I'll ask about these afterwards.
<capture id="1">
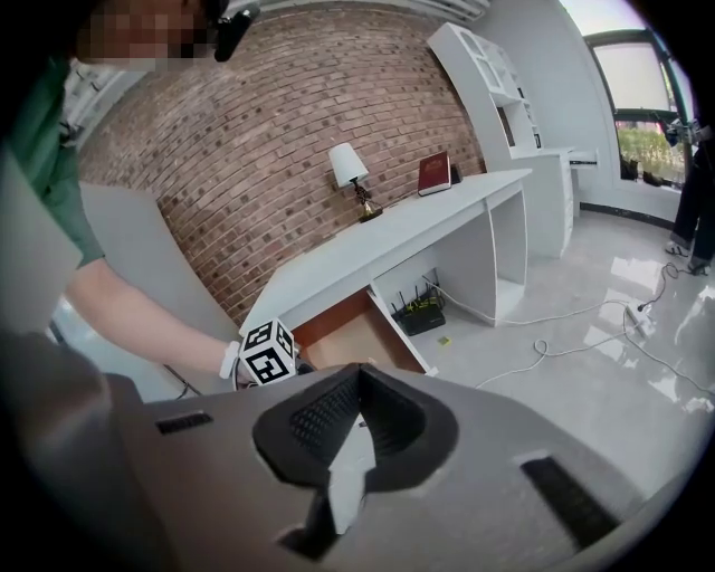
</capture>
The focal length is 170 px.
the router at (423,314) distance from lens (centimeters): 103.9
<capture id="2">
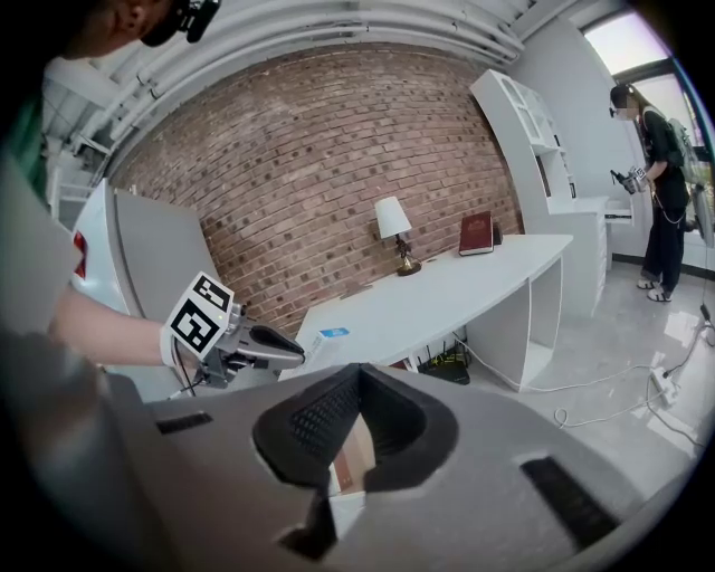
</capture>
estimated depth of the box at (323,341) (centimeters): 24.1
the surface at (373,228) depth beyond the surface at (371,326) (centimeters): 39.3
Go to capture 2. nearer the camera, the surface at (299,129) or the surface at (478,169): surface at (299,129)
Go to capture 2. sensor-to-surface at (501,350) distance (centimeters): 68.3
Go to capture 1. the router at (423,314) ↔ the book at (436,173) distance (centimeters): 80.8
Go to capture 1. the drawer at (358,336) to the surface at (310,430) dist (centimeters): 47.7
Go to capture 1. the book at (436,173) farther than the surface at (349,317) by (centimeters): 11.9
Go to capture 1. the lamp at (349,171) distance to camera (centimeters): 67.4
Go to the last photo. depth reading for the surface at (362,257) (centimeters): 90.6
